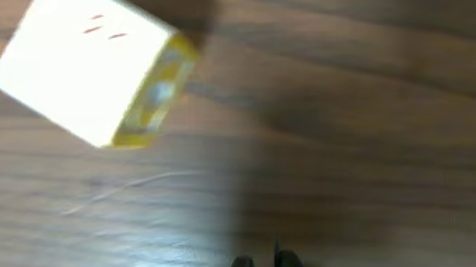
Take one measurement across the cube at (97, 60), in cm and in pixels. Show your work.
Physical size ≈ 3.1 cm
Edge pixels: (61, 126), (129, 4)
Size in the image = sqrt((129 - 61)^2 + (126 - 4)^2) = 140 px
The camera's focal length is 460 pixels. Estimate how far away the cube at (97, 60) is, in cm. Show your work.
Depth = focal length * physical size / size in the image = 460 * 3.1 / 140 = 10.2 cm
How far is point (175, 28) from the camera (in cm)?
12.8
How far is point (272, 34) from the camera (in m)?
0.126
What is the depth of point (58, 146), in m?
0.130
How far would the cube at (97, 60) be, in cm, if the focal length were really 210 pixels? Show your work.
Depth = focal length * physical size / size in the image = 210 * 3.1 / 140 = 4.7 cm
